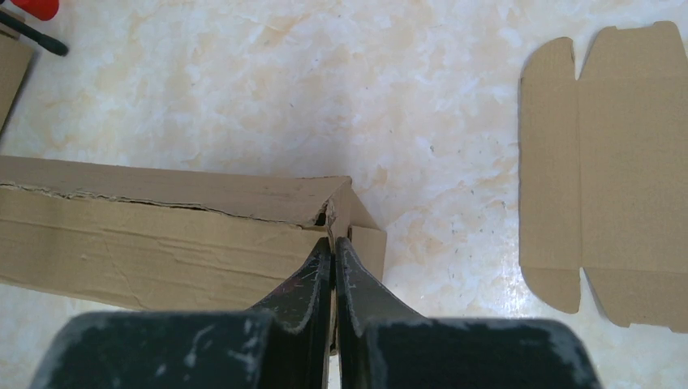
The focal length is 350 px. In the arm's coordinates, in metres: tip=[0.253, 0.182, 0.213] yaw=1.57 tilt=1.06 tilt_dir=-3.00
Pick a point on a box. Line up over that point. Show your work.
Box: pixel (605, 119)
Spot straight below the gripper: (387, 253)
Offset right in the picture ≈ 0.200 m
Offset up in the picture ≈ 0.118 m
Picture right, in the arm's axes = (cos(yaw), sin(yaw)) = (cos(1.57), sin(1.57)) = (0.001, 1.000)
Picture up, in the arm's axes = (-sin(yaw), cos(yaw)) = (-1.000, 0.001)
Move = offset right × picture right + offset up × picture up = 0.200 × (0.001, 1.000) + 0.118 × (-1.000, 0.001) = (-0.118, 0.200) m
New position = tip + move = (0.253, 0.182) + (-0.118, 0.200) = (0.135, 0.382) m
Length of the move = √((-0.118)² + 0.200²) = 0.232 m
Lined up before moving (within 0.02 m)? 0.232 ≥ 0.02, so no
